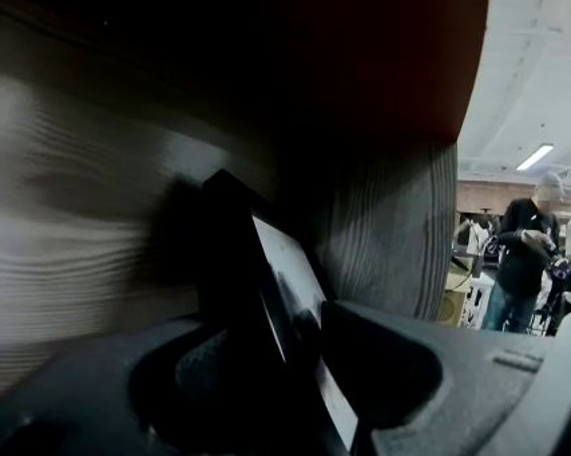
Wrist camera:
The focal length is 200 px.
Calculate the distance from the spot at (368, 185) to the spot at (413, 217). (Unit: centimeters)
4.4 centimetres.
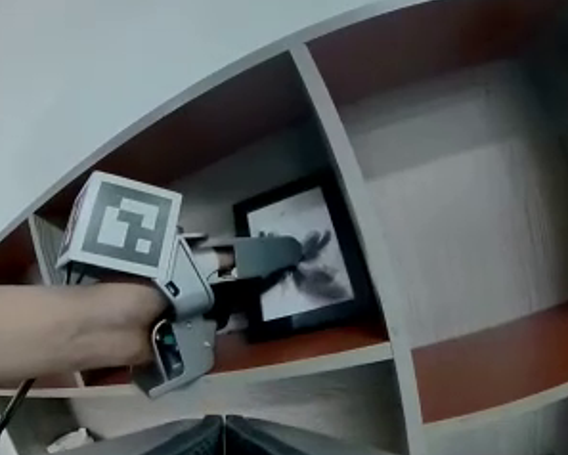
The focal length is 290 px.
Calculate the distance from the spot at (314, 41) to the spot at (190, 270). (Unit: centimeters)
18.0 centimetres.
